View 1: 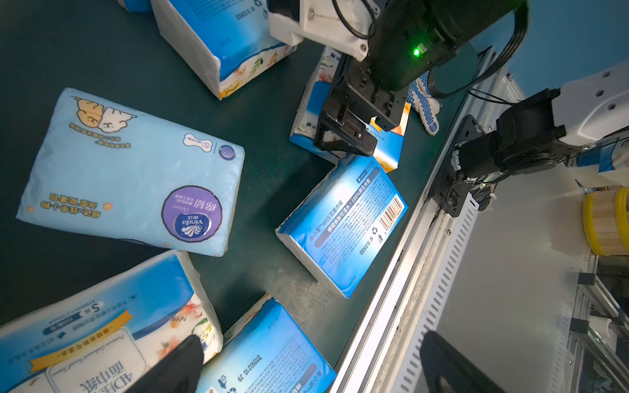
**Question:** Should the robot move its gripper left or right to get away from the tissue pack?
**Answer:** Right

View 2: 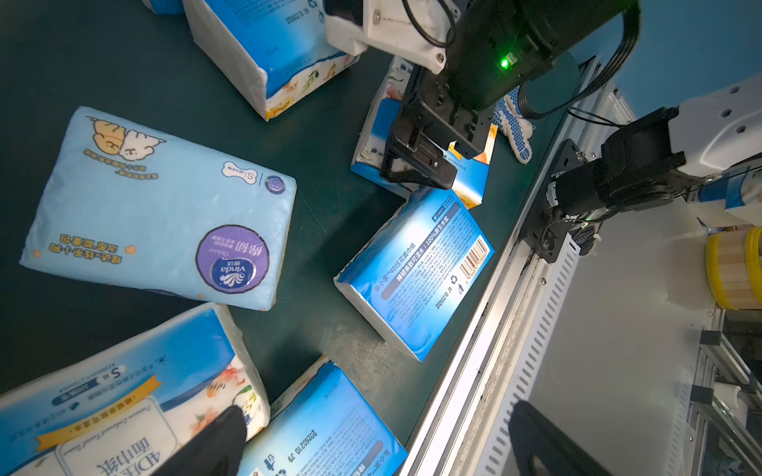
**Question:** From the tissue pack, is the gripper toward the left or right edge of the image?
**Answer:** Right

